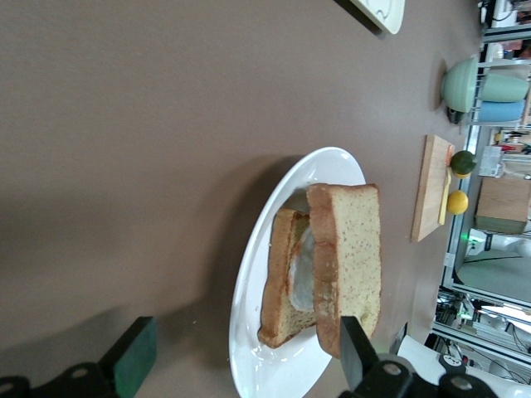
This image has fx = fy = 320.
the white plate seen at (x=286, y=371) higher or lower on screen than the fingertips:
lower
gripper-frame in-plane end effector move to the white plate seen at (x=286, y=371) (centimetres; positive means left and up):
(-2.6, -9.6)
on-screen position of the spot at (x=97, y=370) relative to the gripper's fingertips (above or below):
below
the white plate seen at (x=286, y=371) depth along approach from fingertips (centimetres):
10.9
